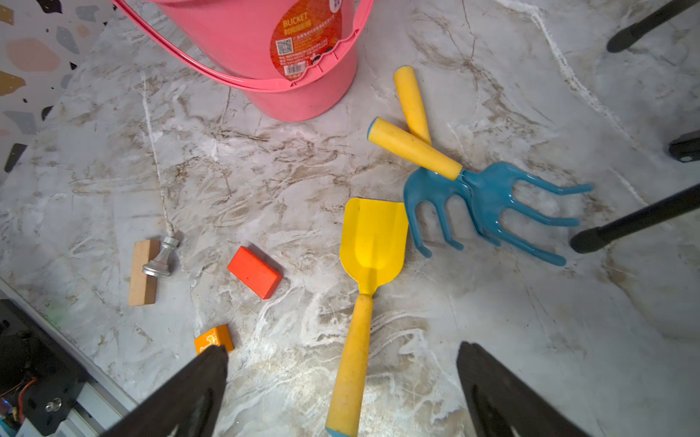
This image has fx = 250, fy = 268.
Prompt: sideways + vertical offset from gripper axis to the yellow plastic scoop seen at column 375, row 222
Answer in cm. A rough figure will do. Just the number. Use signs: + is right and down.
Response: [3, 4]

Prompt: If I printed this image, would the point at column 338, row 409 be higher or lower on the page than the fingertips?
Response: lower

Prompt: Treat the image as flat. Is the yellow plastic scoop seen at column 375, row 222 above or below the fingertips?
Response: above

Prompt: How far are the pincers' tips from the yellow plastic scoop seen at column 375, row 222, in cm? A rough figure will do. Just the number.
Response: 19

